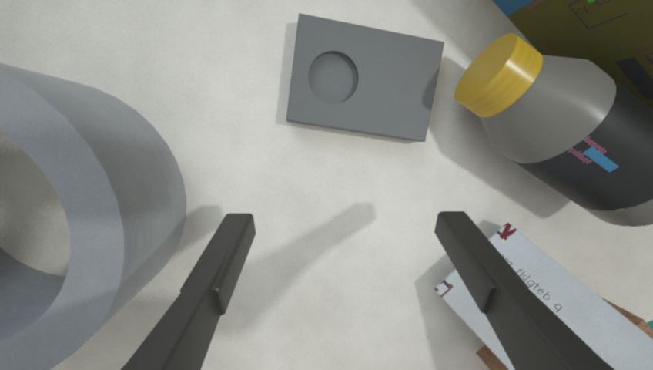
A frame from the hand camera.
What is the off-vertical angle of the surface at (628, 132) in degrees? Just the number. 89
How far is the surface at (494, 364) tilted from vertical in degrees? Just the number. 0
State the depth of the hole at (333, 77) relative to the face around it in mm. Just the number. 3
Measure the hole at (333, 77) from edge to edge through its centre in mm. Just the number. 22
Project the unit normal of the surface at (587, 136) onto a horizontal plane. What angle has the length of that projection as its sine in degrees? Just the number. 22
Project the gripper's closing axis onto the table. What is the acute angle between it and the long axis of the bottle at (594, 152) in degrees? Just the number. 31
